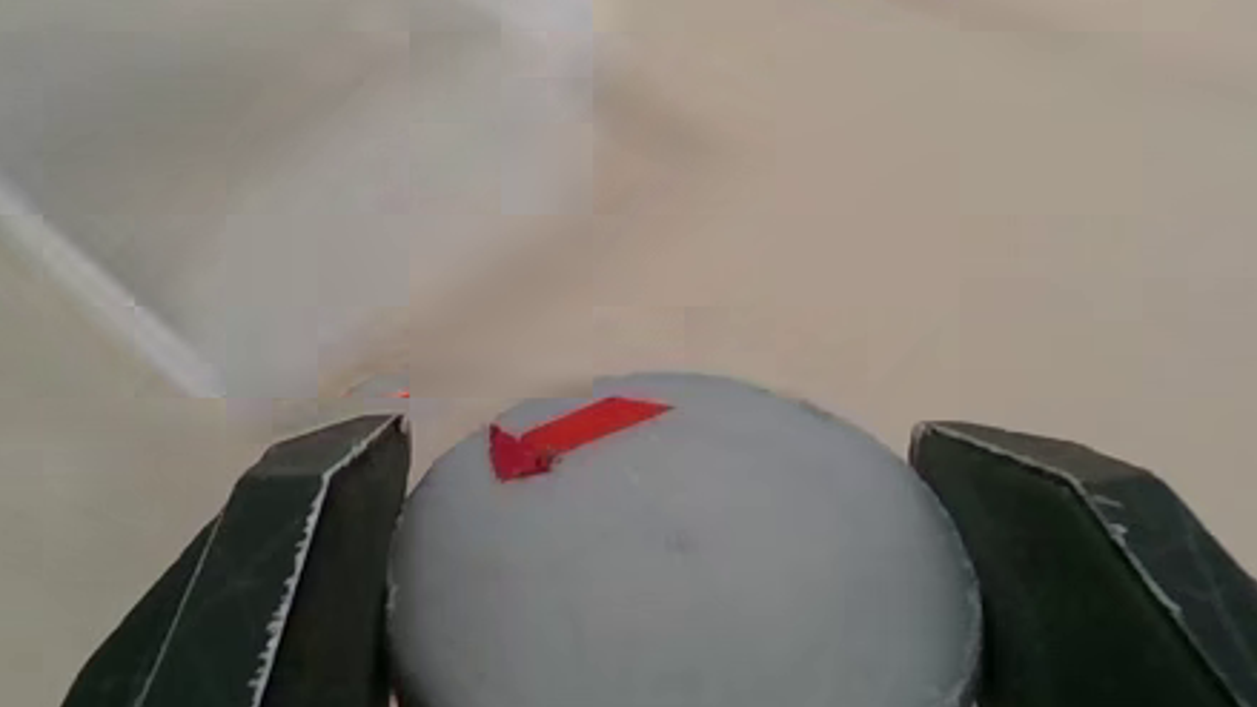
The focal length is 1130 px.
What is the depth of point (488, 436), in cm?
9.9
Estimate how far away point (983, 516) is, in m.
0.087
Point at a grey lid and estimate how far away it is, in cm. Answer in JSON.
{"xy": [685, 651], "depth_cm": 7.7}
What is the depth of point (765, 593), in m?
0.080
